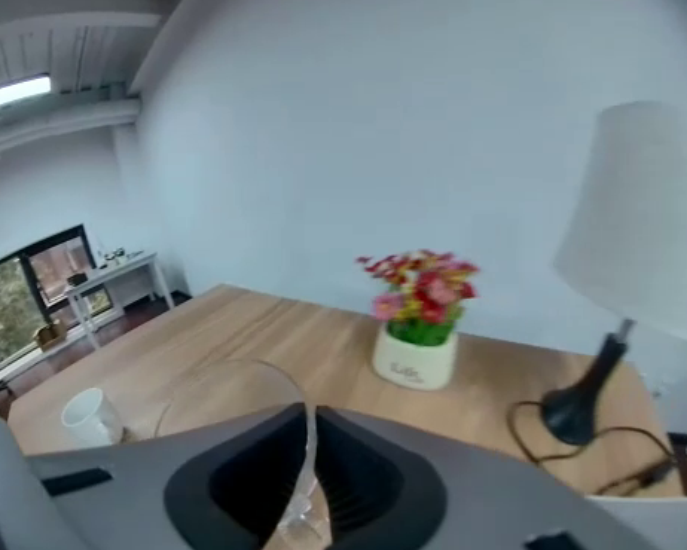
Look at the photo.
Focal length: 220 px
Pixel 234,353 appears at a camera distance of 415 mm.
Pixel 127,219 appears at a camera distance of 2215 mm.
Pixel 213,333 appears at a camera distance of 483 mm.
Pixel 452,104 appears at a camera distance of 640 mm.
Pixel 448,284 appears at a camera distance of 259 mm.
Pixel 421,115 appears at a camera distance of 702 mm.
